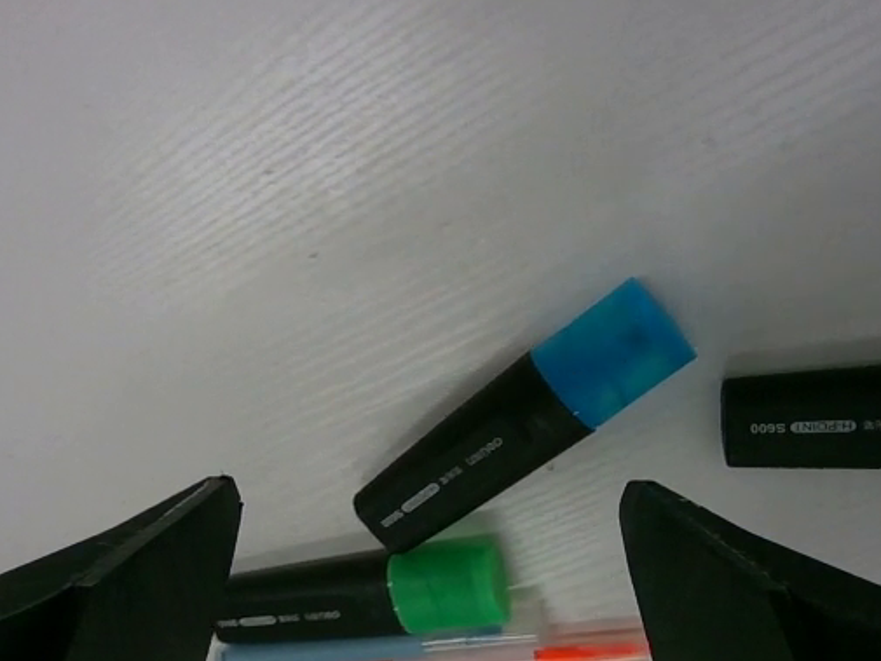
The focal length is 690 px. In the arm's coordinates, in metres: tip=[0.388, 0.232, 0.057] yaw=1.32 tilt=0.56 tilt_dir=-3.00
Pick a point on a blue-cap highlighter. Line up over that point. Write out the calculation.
Blue-cap highlighter: at (520, 438)
Going straight down, the gripper lands at: (462, 429)
Error right in the image ≈ 0.016 m
Error up in the image ≈ 0.000 m
Image right, in the arm's axes = (cos(yaw), sin(yaw)) = (cos(1.32), sin(1.32)) = (0.248, 0.969)
Image up, in the arm's axes = (-sin(yaw), cos(yaw)) = (-0.969, 0.248)
Move = error right × image right + error up × image up = 0.016 × (0.248, 0.969) + 0.000 × (-0.969, 0.248) = (0.004, 0.016) m
New position = tip + move = (0.388, 0.232) + (0.004, 0.016) = (0.392, 0.248) m
Distance to move = √(0.004² + 0.016²) = 0.016 m
Lined up before the move (within 0.02 m)? 0.016 < 0.02, so yes
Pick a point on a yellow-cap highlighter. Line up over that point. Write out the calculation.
Yellow-cap highlighter: at (852, 435)
Going straight down, the gripper lands at: (462, 429)
Error right in the image ≈ 0.095 m
Error up in the image ≈ 0.006 m
Image right, in the arm's axes = (cos(yaw), sin(yaw)) = (cos(1.32), sin(1.32)) = (0.248, 0.969)
Image up, in the arm's axes = (-sin(yaw), cos(yaw)) = (-0.969, 0.248)
Move = error right × image right + error up × image up = 0.095 × (0.248, 0.969) + 0.006 × (-0.969, 0.248) = (0.018, 0.094) m
New position = tip + move = (0.388, 0.232) + (0.018, 0.094) = (0.406, 0.326) m
Distance to move = √(0.018² + 0.094²) = 0.096 m
Lined up before the move (within 0.02 m)? 0.096 ≥ 0.02, so no
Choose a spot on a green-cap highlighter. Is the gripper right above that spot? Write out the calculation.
Green-cap highlighter: at (363, 590)
Going straight down, the gripper lands at: (462, 429)
Error right in the image ≈ -0.030 m
Error up in the image ≈ -0.055 m
Image right, in the arm's axes = (cos(yaw), sin(yaw)) = (cos(1.32), sin(1.32)) = (0.248, 0.969)
Image up, in the arm's axes = (-sin(yaw), cos(yaw)) = (-0.969, 0.248)
Move = error right × image right + error up × image up = -0.030 × (0.248, 0.969) + (-0.055) × (-0.969, 0.248) = (0.046, -0.043) m
New position = tip + move = (0.388, 0.232) + (0.046, -0.043) = (0.434, 0.189) m
Distance to move = √(0.046² + (-0.043)²) = 0.063 m
Lined up (within 0.02 m)? 0.063 ≥ 0.02, so no
